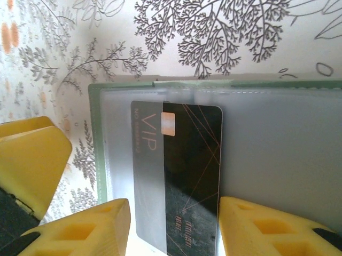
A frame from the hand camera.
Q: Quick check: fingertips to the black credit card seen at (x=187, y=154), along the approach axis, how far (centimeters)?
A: 1.3
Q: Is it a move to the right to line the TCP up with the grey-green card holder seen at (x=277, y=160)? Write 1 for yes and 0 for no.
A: 1
